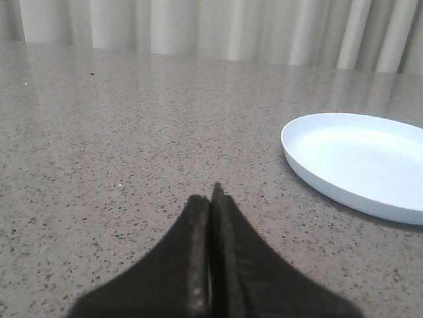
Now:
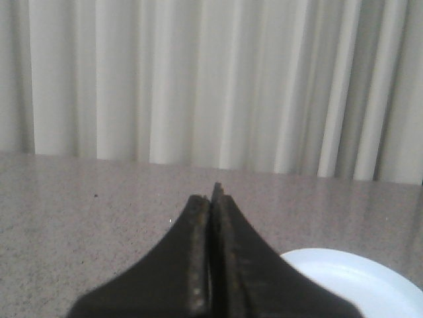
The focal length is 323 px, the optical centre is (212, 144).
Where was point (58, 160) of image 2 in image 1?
[50, 47]
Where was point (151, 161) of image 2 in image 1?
[152, 51]
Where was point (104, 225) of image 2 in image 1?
[100, 96]
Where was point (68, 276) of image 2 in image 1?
[60, 131]
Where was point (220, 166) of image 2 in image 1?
[229, 57]
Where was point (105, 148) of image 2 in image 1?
[101, 36]
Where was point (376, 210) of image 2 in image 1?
[403, 94]
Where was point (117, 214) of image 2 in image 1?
[116, 89]
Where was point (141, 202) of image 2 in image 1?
[141, 80]
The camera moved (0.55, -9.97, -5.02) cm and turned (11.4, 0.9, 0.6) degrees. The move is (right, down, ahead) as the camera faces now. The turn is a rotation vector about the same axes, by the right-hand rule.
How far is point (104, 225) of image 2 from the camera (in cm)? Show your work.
In image 1: (100, 96)
Lens distortion: small
With the camera's turn undone = (100, 96) rotated by (-11.4, -0.9, -0.6) degrees = (95, 162)
Parallax in y = 162 − 225 = -63 px
Pixels from centre = 162 − 144 = 18 px
Depth = (focal length × move down − pixels from centre × move ahead) / parallax = (323 × (-9.97) − 18 × (-5.02)) / (-63) = (-3220.31 − (-90.36)) / (-63) = -3129.95 / (-63) = 49.7 cm
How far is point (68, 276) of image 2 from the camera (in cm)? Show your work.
In image 1: (60, 131)
Lens distortion: small
With the camera's turn undone = (60, 131) rotated by (-11.4, -0.9, -0.6) degrees = (52, 198)
Parallax in y = 198 − 276 = -78 px
Pixels from centre = 198 − 144 = 54 px
Depth = (focal length × move down − pixels from centre × move ahead) / parallax = (323 × (-9.97) − 54 × (-5.02)) / (-78) = (-3220.31 − (-271.08)) / (-78) = -2949.23 / (-78) = 37.8 cm
